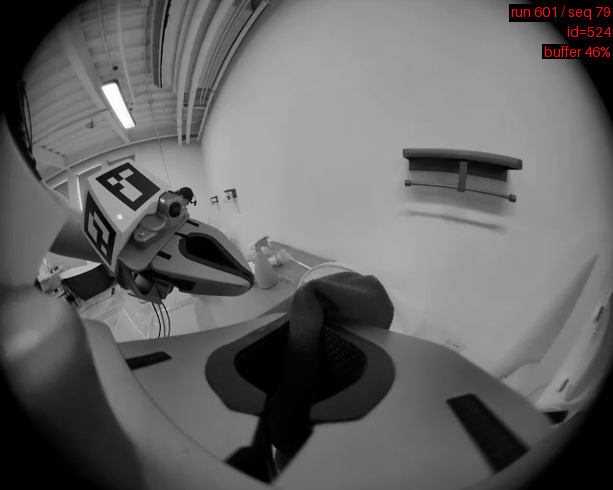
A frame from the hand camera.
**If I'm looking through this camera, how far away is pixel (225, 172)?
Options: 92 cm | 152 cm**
152 cm

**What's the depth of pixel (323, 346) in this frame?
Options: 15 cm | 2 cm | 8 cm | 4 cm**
8 cm

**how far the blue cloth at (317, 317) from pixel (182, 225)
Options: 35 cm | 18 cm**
18 cm

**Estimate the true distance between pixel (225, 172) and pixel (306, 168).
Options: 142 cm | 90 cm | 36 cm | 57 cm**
142 cm

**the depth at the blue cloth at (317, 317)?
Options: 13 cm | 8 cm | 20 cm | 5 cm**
8 cm

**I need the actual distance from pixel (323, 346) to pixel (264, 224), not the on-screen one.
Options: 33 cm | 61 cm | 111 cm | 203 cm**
111 cm

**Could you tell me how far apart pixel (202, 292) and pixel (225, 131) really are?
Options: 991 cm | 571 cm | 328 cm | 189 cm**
189 cm

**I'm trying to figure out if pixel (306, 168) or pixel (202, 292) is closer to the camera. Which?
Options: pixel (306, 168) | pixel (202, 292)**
pixel (202, 292)

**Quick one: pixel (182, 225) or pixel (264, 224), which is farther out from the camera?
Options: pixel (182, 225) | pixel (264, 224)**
pixel (264, 224)

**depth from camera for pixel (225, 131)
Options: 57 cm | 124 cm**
124 cm

